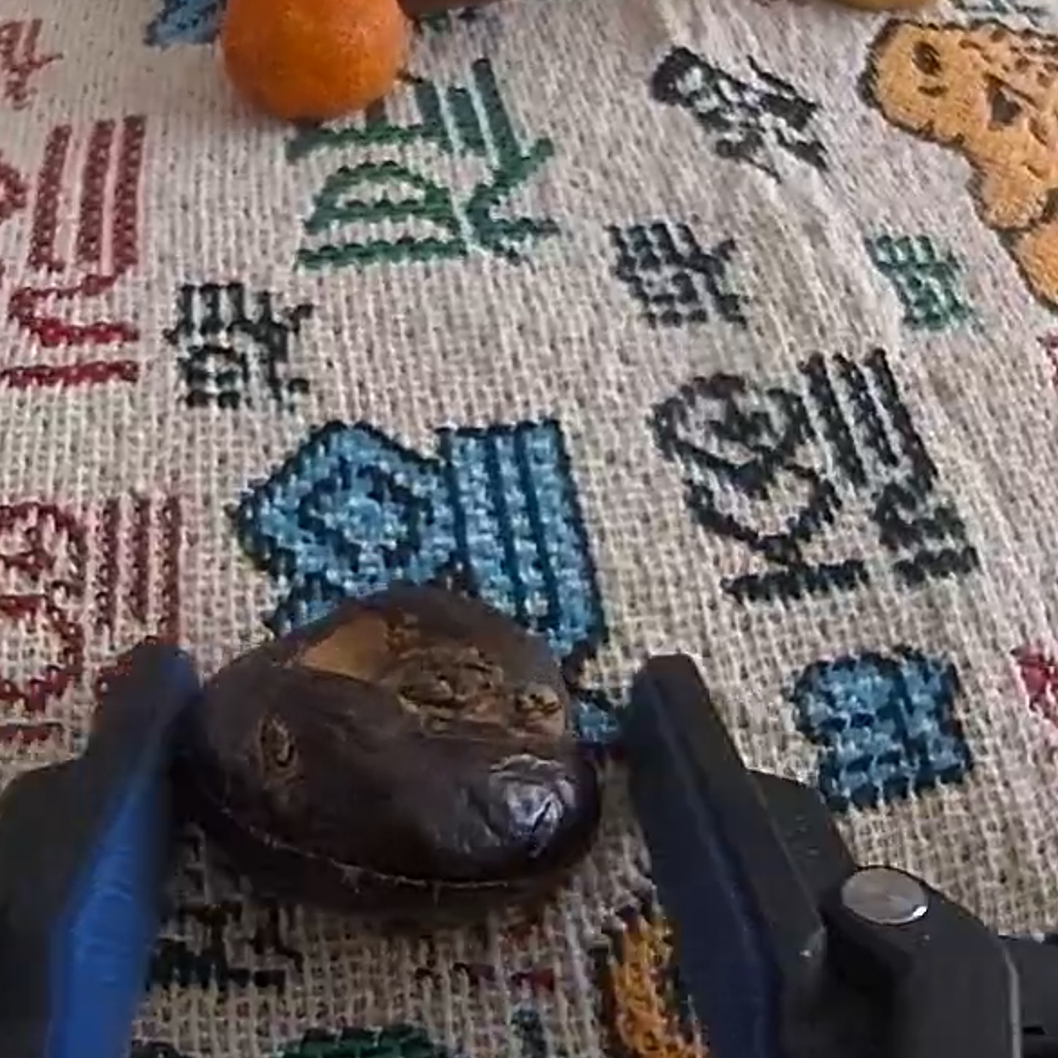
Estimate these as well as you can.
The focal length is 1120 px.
Prompt: What is the distance between the camera and the dark fruit located at (396, 764)?
Response: 97 mm.

Prompt: I'd like the distance from the camera to the tablecloth located at (603, 322).
Response: 163 mm.

Prompt: Before I do anything, I need to know how wide the dark fruit located at (396, 764) is.
Response: 37 mm.

